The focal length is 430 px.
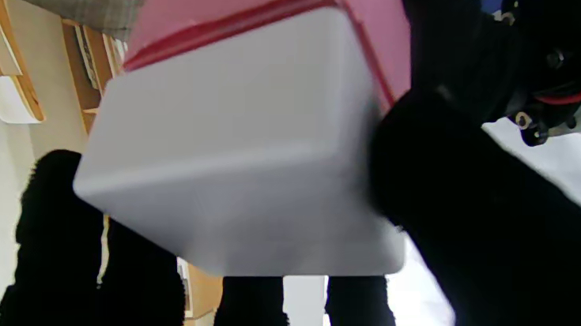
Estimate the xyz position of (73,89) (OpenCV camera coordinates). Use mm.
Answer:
(-233, -79, 443)

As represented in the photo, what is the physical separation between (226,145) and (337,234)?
0.035 meters

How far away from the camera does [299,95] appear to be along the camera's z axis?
0.253 ft

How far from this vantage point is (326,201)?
8.6cm

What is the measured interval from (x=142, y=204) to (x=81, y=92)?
0.420 m

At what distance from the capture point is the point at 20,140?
1.196 ft

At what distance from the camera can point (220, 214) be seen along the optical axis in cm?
9.2

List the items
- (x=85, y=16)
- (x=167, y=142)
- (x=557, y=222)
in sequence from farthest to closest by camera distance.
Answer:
(x=85, y=16)
(x=167, y=142)
(x=557, y=222)

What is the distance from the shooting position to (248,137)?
0.250 feet

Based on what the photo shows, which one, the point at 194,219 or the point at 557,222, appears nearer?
the point at 557,222

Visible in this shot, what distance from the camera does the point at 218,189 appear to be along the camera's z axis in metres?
0.083

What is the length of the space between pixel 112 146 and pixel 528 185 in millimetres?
76

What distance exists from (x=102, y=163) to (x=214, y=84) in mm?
29

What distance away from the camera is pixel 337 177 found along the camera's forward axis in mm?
78

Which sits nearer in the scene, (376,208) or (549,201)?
(549,201)

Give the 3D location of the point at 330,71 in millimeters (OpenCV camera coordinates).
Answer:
(7, -16, 78)

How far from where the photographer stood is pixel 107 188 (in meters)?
0.086

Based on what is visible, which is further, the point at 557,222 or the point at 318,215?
the point at 318,215

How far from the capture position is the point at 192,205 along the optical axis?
9.0 cm

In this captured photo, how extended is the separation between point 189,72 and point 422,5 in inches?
3.47

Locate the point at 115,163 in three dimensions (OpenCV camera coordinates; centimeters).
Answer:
(-3.7, 0.0, 8.6)

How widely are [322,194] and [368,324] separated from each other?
6.1cm

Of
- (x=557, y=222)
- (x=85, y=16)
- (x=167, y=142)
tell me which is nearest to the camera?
(x=557, y=222)
